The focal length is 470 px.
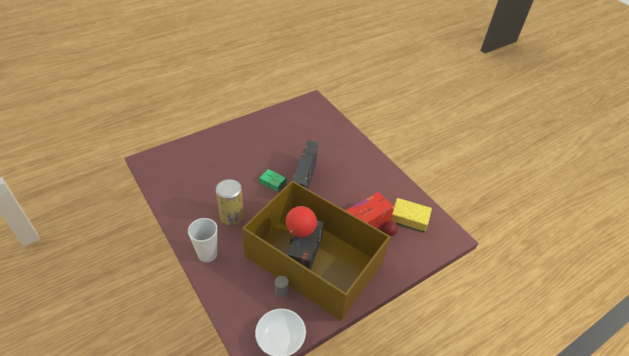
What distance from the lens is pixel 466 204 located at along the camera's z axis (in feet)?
8.583

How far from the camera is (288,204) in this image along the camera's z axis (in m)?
1.286

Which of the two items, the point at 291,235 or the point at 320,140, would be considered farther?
the point at 320,140

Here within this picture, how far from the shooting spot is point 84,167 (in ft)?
8.701

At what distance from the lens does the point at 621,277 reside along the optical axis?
233.6cm

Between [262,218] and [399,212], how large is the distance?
38.1cm

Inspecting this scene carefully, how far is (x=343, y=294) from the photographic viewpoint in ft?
3.363

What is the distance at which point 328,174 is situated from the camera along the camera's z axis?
4.706 ft

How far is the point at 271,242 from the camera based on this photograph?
1248 mm

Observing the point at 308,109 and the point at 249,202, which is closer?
the point at 249,202

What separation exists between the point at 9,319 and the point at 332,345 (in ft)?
4.599

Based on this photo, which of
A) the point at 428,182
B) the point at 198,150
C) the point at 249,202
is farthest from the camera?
the point at 428,182

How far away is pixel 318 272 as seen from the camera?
46.92 inches

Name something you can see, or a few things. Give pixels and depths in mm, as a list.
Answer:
- ball (390, 228): 1257 mm
- sponge (411, 215): 1292 mm
- can (230, 202): 1207 mm
- bowl (280, 332): 1076 mm

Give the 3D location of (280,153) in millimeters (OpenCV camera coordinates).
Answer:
(-109, -77, 1486)

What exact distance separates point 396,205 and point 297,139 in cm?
41.7

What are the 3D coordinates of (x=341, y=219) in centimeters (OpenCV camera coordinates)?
(7.0, 10.6, 120.8)

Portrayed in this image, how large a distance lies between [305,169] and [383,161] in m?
0.300
